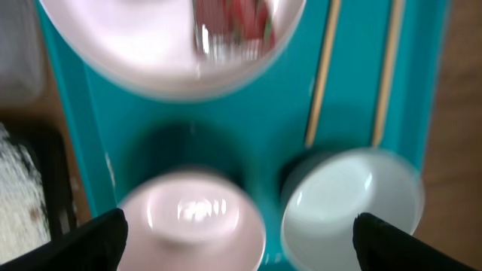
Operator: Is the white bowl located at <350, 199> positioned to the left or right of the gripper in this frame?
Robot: Right.
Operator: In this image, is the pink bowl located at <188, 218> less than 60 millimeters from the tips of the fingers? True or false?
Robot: False.
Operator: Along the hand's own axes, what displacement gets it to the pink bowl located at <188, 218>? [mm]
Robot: Left by 46 millimeters, down by 87 millimeters and forward by 90 millimeters.
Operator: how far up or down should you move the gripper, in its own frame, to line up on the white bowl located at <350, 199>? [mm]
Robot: Down by 87 millimeters.
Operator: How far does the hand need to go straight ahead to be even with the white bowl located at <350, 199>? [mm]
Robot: Approximately 115 millimeters.
